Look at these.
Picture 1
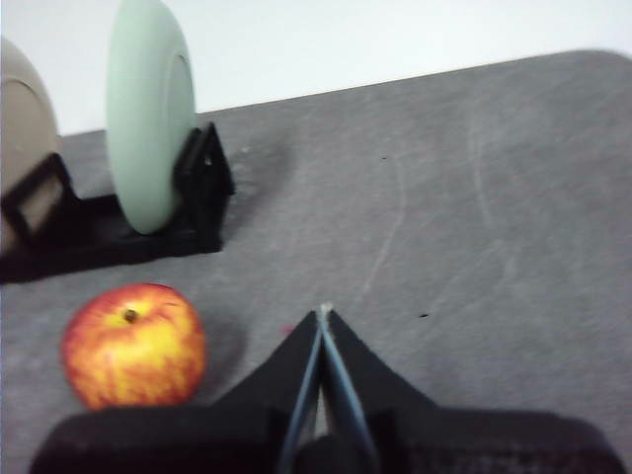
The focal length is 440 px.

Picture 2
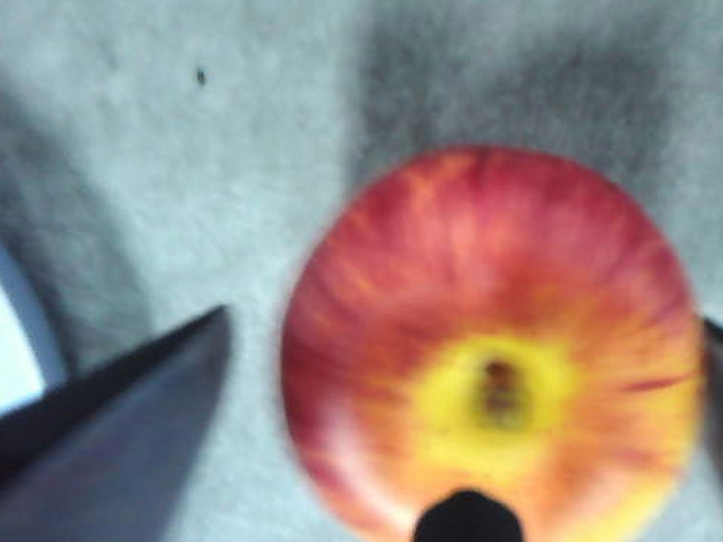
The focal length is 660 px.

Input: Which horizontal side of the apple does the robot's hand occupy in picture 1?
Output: right
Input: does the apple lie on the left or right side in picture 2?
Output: right
